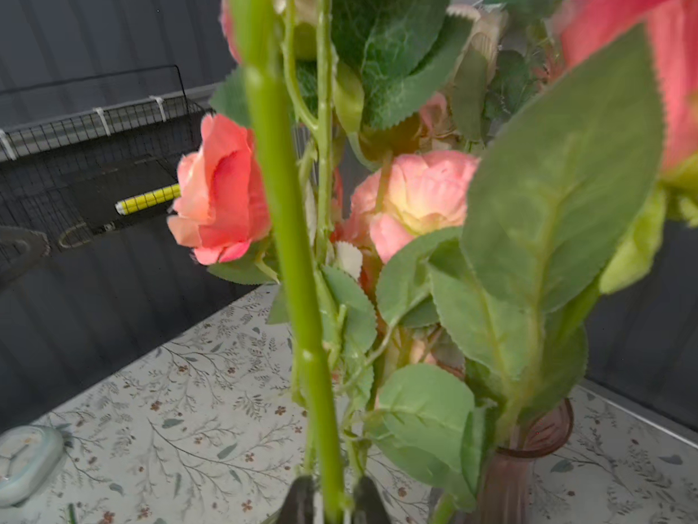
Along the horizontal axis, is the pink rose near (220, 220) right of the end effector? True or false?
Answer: False
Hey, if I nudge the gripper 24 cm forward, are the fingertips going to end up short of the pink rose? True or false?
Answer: False
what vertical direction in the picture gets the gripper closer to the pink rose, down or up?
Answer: up
